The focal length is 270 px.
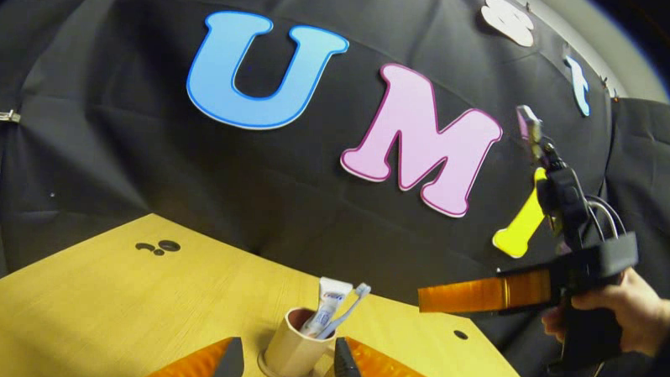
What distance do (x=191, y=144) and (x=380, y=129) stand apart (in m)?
0.431

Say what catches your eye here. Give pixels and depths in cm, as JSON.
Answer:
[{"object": "white toothpaste tube", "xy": [332, 300], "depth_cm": 29.7}, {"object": "beige cup", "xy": [289, 353], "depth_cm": 28.4}, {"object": "wooden table", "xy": [94, 317], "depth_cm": 21.4}]

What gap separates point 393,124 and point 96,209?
77.5 cm

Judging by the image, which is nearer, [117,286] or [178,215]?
[117,286]

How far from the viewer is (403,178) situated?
2.022 feet

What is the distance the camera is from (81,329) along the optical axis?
180 mm

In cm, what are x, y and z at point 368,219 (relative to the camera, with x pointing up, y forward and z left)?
(-8.3, 63.7, -8.0)

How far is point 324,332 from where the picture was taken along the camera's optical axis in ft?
0.968

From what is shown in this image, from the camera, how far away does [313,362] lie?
297mm

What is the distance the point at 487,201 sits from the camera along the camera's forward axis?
64.7cm

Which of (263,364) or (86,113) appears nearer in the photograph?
(263,364)

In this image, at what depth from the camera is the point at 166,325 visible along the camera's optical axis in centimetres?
28.7

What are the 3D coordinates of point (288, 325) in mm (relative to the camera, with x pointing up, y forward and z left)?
(-192, 291, 54)

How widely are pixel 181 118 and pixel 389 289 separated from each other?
0.730 m

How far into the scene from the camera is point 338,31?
538 mm

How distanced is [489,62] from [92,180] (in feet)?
3.560

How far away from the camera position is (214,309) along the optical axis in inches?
15.00
